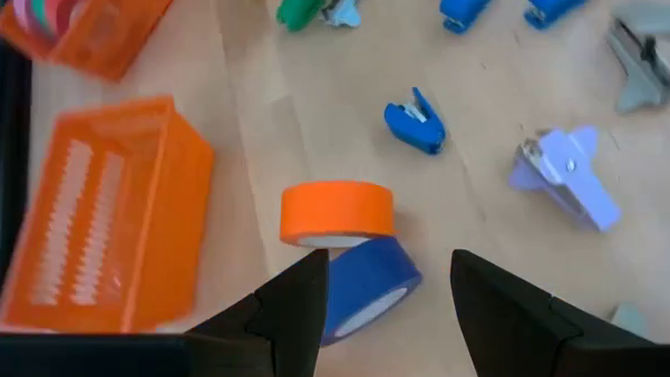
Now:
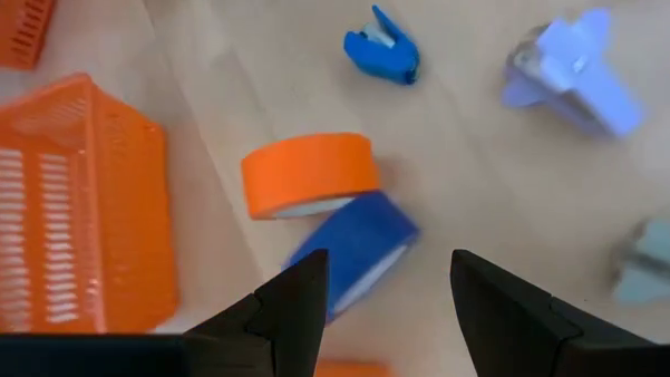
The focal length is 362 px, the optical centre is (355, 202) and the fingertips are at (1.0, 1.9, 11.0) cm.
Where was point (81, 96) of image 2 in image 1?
[160, 114]
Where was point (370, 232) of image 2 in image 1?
[379, 270]
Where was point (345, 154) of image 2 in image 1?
[370, 201]
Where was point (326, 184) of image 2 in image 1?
[349, 223]
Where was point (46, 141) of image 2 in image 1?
[114, 144]
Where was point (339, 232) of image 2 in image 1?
[351, 266]
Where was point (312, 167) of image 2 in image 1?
[342, 207]
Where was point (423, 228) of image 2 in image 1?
[424, 274]
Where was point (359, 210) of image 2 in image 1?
[373, 249]
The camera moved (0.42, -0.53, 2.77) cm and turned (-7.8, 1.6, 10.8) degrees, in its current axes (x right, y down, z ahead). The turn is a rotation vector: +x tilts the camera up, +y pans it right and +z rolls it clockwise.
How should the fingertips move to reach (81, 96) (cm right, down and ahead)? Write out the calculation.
Match in image 1: (160, 114)
Lens distortion: small
Without the rotation = (160, 114) rotated by (7.8, -1.6, -10.8) degrees = (121, 100)
Shift in x = 121 − 81 = 40 px
Pixels from centre = 121 − 355 = -234 px
Depth = (focal length × move right − pixels from centre × move ahead) / shift = (362 × 0.42 − (-234) × 2.77) / 40 = (152.04 − (-648.18)) / 40 = 800.22 / 40 = 20.0 cm
Right of the camera ≈ -15.3 cm
Down from the camera ≈ -5.9 cm
Offset = (right, down, depth) − fingertips = (-15.3, -5.9, 20.0) − (1.0, 1.9, 11.0) = (-16.3, -7.8, 9.0) cm
Is that point where the fingertips would close? no
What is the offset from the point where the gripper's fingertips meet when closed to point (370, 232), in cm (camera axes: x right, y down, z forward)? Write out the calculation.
Match in image 1: (379, 270)
Lens distortion: small
Without the rotation = (379, 270) rotated by (7.8, -1.6, -10.8) degrees = (376, 216)
Shift in y = 216 − 232 = -16 px
Pixels from centre = 216 − 202 = 14 px
Depth = (focal length × move down − pixels from centre × move ahead) / shift = (362 × (-0.53) − 14 × 2.77) / (-16) = (-191.86 − 38.78) / (-16) = -230.64 / (-16) = 14.4 cm
Right of the camera = (x − centre x) × depth / focal length = (370 − 355) × 14.4 / 362 = 0.6 cm
Down from the camera = (y − centre y) × depth / focal length = (232 − 202) × 14.4 / 362 = 1.2 cm
Offset = (right, down, depth) − fingertips = (0.6, 1.2, 14.4) − (1.0, 1.9, 11.0) = (-0.4, -0.7, 3.4) cm
Is that point where the fingertips would close? no
